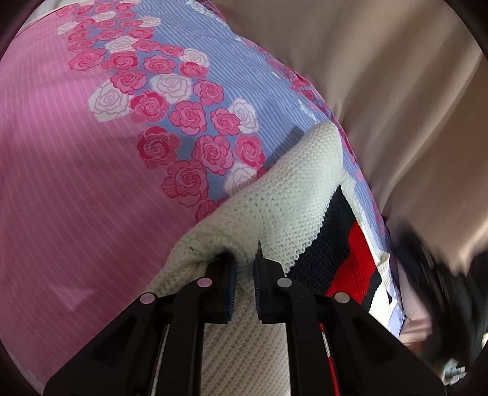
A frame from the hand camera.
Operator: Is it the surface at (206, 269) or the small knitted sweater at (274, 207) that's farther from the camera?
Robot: the small knitted sweater at (274, 207)
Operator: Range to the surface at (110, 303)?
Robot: about 8.9 cm
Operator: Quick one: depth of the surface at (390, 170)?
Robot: about 30.7 cm
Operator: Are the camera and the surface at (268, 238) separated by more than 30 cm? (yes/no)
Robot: no
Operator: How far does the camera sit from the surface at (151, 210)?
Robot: about 12.7 cm
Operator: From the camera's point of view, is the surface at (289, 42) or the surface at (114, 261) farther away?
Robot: the surface at (289, 42)
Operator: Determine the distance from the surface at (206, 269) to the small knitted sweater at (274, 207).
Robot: about 6.9 cm
